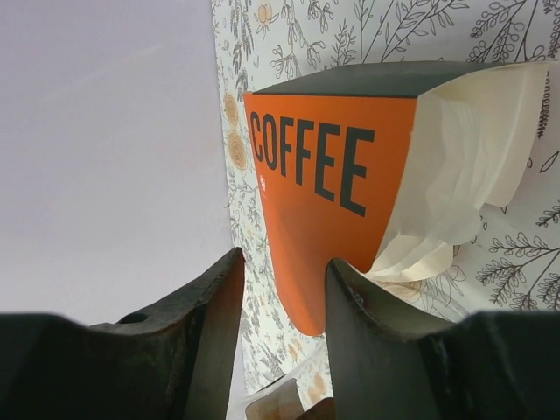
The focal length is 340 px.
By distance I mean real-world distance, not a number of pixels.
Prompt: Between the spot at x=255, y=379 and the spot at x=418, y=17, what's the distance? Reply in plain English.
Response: My estimate is 58.8cm.

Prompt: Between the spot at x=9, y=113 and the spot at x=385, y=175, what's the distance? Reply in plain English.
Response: My estimate is 28.8cm.

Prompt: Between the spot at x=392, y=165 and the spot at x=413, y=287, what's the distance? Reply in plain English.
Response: My estimate is 12.5cm.

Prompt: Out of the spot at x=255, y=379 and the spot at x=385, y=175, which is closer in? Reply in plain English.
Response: It looks like the spot at x=385, y=175 is nearer.

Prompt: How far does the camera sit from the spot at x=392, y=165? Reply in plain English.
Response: Looks like 9.3cm.

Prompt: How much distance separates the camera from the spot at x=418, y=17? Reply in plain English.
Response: Close to 14.2cm.

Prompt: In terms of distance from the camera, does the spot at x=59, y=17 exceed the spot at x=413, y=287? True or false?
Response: true

